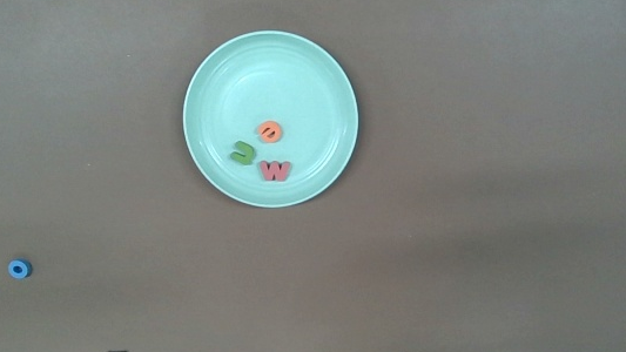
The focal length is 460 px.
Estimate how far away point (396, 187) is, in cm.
55.9
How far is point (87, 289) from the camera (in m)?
0.598
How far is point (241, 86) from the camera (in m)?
0.526
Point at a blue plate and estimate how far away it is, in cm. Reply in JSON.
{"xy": [262, 78], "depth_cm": 52.4}
